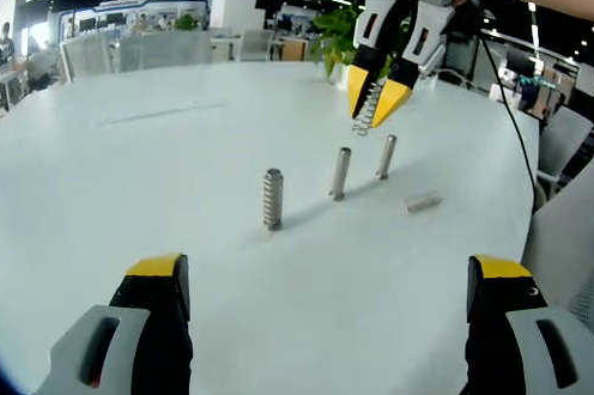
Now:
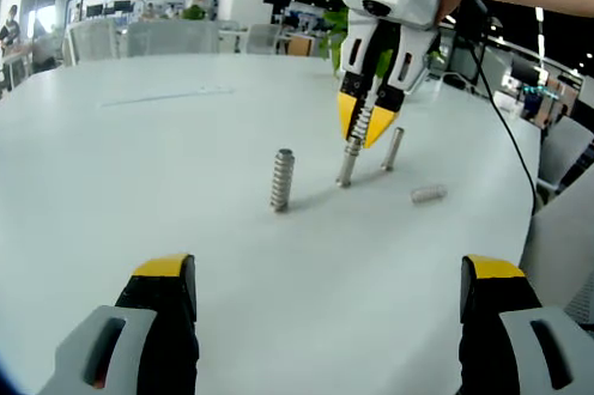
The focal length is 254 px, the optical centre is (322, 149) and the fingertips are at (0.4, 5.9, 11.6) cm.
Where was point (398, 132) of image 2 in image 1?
[391, 139]
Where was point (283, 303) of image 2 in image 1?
[280, 323]
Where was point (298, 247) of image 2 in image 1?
[293, 265]
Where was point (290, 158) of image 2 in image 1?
[279, 178]
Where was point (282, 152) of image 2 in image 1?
[270, 172]
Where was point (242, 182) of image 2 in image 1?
[234, 200]
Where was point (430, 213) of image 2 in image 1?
[426, 222]
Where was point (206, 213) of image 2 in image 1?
[199, 233]
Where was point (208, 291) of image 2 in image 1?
[206, 311]
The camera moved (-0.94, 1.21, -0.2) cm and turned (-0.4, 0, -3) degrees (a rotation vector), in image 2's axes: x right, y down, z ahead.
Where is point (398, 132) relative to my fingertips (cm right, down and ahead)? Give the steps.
In image 1: (391, 139)
Lens distortion: small
Without the rotation = (391, 139) rotated by (0.4, 0, 3) degrees = (391, 141)
Disparity in y = 141 - 132 = 9 px, too small to triangulate
Estimated depth: about 30.2 cm
Right of the camera: about 9.3 cm
Down from the camera: about -2.2 cm
Offset = (right, down, depth) - fingertips = (9.3, -2.2, 30.2) - (0.4, 5.9, 11.6) = (8.9, -8.1, 18.6) cm
Between the fingers? no
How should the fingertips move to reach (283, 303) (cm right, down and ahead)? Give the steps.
In image 1: (280, 323)
Lens distortion: too large to triangulate
Estimated depth: about 13.8 cm
Right of the camera: about -2.5 cm
Down from the camera: about 9.7 cm
Offset = (right, down, depth) - fingertips = (-2.5, 9.7, 13.8) - (0.4, 5.9, 11.6) = (-2.9, 3.8, 2.2) cm
Between the fingers? no
